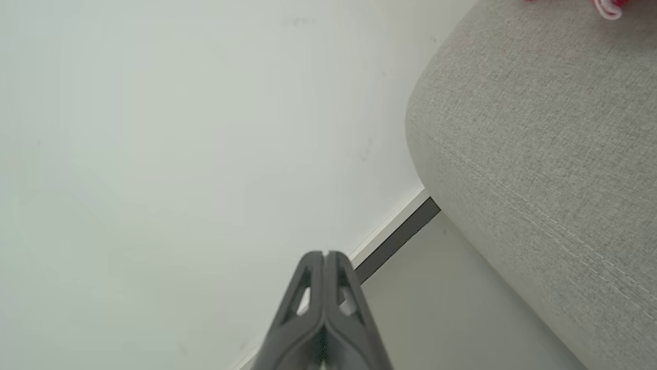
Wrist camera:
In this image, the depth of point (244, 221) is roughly 72 cm.
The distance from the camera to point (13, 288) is 69 cm.
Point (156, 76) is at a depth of 60 cm.
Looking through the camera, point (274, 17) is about 60 cm away.
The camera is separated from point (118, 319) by 75 cm.
